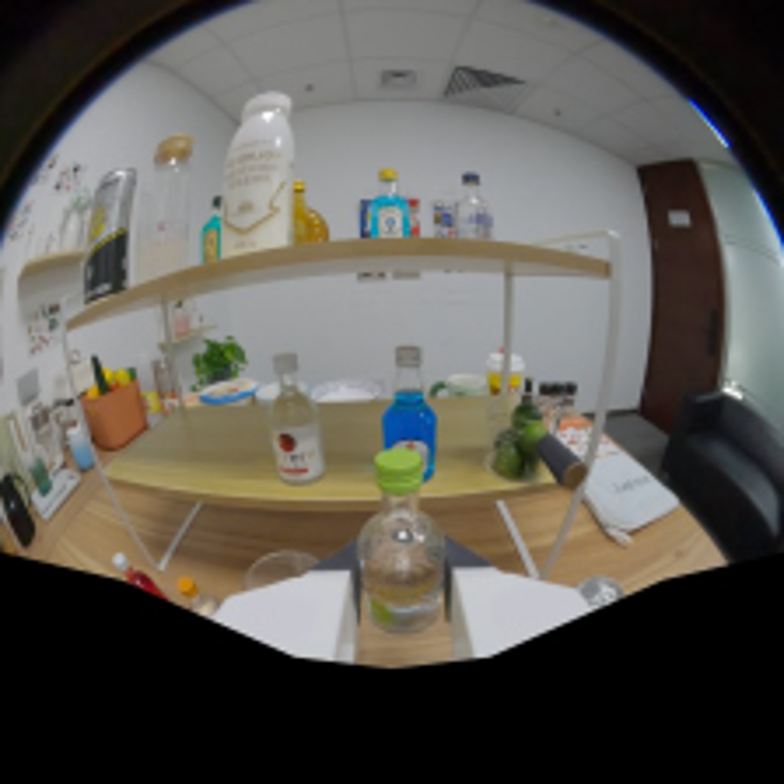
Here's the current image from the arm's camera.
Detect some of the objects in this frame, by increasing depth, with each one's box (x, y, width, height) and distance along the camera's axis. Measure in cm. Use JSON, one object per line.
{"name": "white bottle", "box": [220, 91, 74, 168], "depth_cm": 13.8}
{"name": "clear glass liquor bottle", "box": [270, 354, 56, 129], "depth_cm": 20.6}
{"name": "blue liquid bottle", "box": [382, 346, 56, 137], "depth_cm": 20.7}
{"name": "dark green bottle", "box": [511, 378, 31, 52], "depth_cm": 21.7}
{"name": "white bottle", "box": [455, 172, 39, 66], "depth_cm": 24.4}
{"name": "blue liquid bottle", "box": [368, 168, 42, 70], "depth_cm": 24.7}
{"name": "two-tier wooden shelf", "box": [66, 238, 554, 332], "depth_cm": 26.7}

